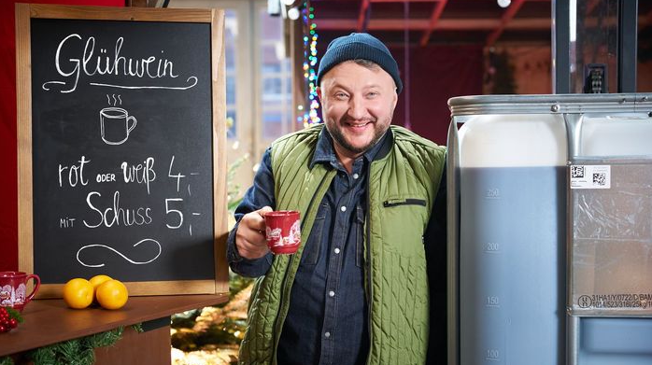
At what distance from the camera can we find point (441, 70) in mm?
5561

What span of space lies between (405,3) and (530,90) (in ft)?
4.54

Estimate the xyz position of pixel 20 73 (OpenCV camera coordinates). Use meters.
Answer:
(-0.86, -0.31, 1.87)

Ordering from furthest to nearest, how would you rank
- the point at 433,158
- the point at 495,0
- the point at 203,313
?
the point at 495,0
the point at 203,313
the point at 433,158

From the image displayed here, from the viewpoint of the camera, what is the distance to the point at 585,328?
1674mm

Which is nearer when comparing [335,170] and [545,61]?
[335,170]

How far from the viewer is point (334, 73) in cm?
197

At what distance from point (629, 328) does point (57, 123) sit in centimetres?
161

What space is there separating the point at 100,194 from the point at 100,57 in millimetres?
397

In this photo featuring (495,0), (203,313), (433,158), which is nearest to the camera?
(433,158)

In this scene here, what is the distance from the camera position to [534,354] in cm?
171

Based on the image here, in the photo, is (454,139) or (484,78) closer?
(454,139)

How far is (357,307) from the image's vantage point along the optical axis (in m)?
1.95

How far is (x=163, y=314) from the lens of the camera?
175cm

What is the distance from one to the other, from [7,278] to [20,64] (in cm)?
61

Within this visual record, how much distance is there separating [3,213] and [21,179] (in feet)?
3.99

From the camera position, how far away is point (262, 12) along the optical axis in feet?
24.3

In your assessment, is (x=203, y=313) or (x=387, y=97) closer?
(x=387, y=97)

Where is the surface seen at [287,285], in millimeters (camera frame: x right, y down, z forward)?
(-114, 303, 1978)

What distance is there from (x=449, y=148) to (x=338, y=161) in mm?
439

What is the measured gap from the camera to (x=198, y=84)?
1973mm

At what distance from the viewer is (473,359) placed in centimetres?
174

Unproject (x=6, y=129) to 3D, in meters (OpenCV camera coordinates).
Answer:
(-1.40, -0.23, 2.91)
